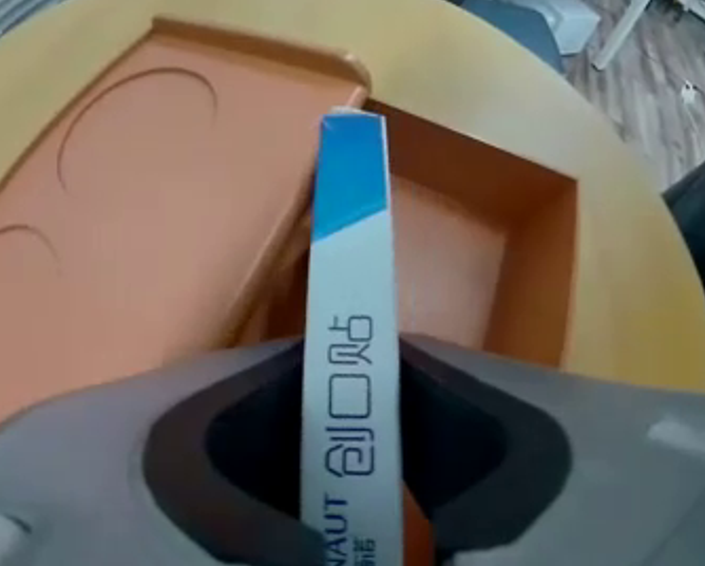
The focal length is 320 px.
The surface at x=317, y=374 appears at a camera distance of 9.0 cm.
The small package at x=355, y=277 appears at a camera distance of 9.3 cm.
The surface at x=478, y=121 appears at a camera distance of 24.4 cm.
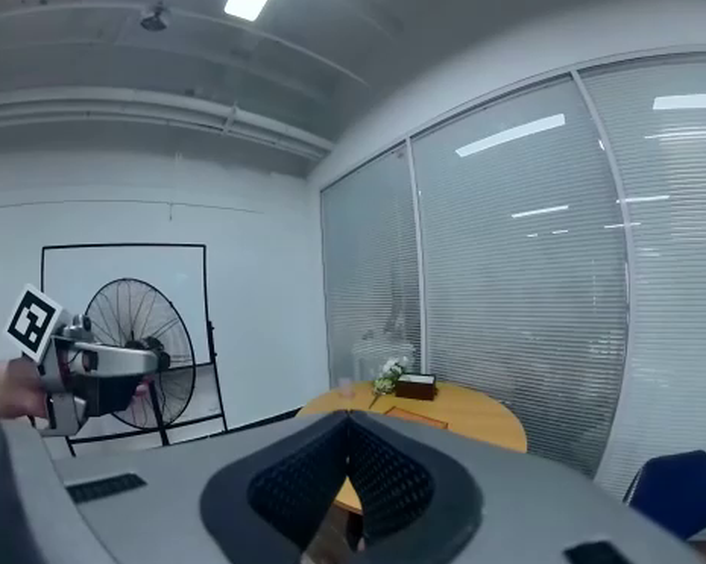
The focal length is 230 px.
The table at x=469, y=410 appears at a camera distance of 96.5 cm.
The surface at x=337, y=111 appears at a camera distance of 241.2 cm.
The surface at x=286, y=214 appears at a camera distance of 265.3 cm.
